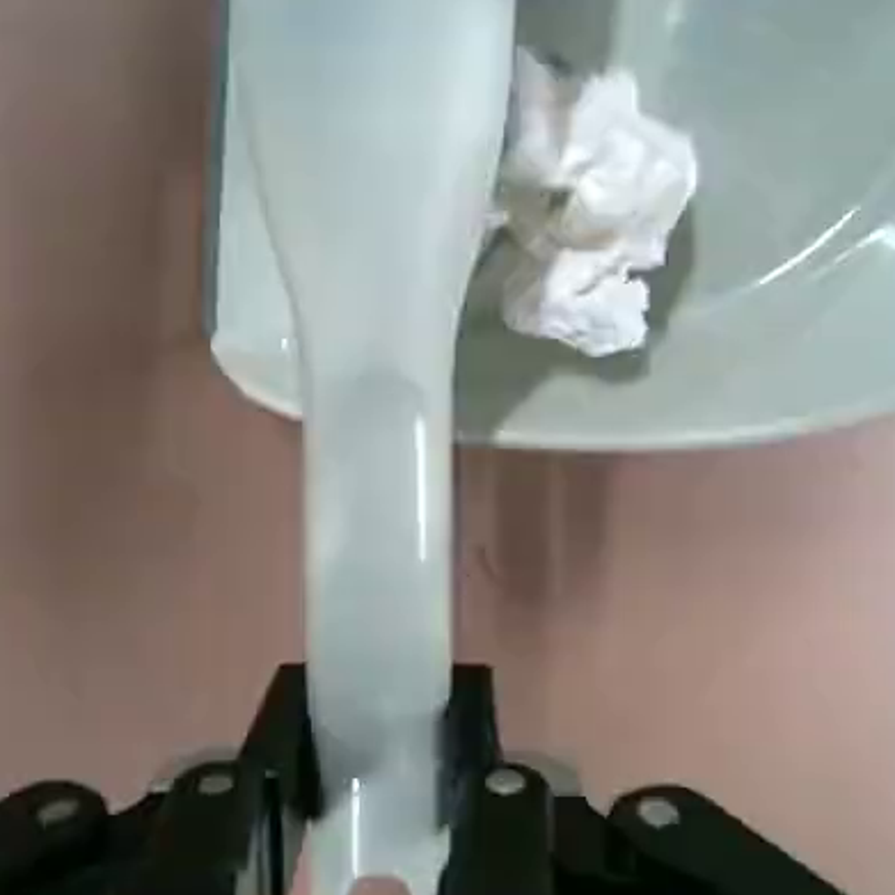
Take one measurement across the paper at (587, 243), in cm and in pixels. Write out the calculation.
True size ≈ 5.3 cm
Edges: (572, 349), (613, 70)
Apparent size = sqrt((613 - 572)^2 + (349 - 70)^2) = 282 px
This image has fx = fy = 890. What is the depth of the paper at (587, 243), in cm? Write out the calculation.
Depth = focal length * true size / apparent size = 890 * 5.3 / 282 = 16.7 cm
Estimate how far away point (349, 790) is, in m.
0.136
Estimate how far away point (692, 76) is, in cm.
17.8
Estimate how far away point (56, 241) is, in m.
0.185
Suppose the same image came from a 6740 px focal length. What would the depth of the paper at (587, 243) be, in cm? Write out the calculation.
Depth = focal length * true size / apparent size = 6740 * 5.3 / 282 = 126.7 cm
